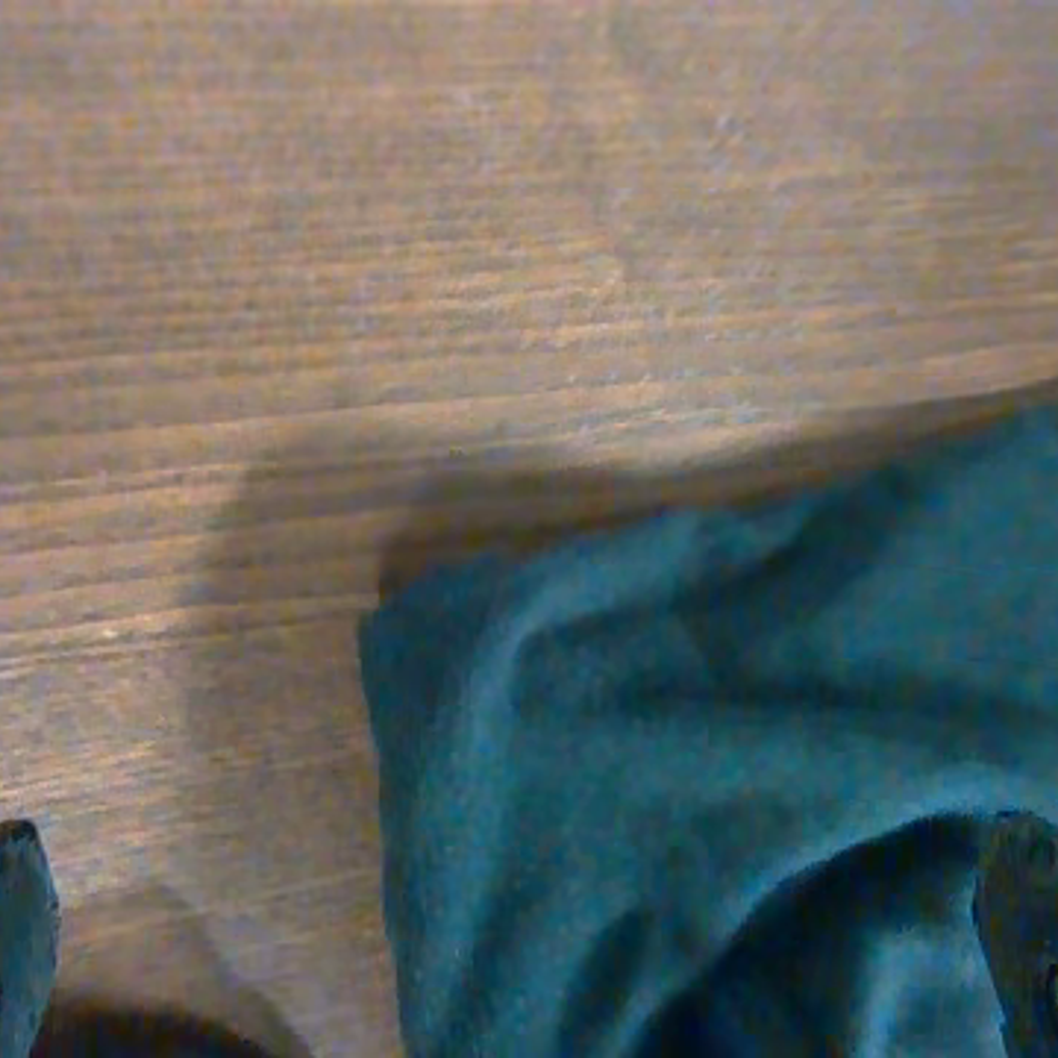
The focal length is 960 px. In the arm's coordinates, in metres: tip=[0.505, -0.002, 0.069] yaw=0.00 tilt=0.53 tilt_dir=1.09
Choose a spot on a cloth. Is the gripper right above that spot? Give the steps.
Cloth: pixel (718, 709)
Where the gripper would land: (430, 760)
Gap right in the image ~ 0.047 m
Gap up in the image ~ 0.005 m
Image right, in the arm's axes = (cos(yaw), sin(yaw)) = (cos(0.00), sin(0.00)) = (1.000, 0.000)
Image up, in the arm's axes = (-sin(yaw), cos(yaw)) = (0.000, 1.000)
Move = gap right * image right + gap up * image up = 0.047 * (1.000, 0.000) + 0.005 * (0.000, 1.000) = (0.047, 0.005) m
Goal = tip + move = (0.505, -0.002) + (0.047, 0.005) = (0.552, 0.003) m
Distance to move = sqrt(0.047**2 + 0.005**2) = 0.047 m
Lined up (within 0.02 m)? 0.047 >= 0.02, so no
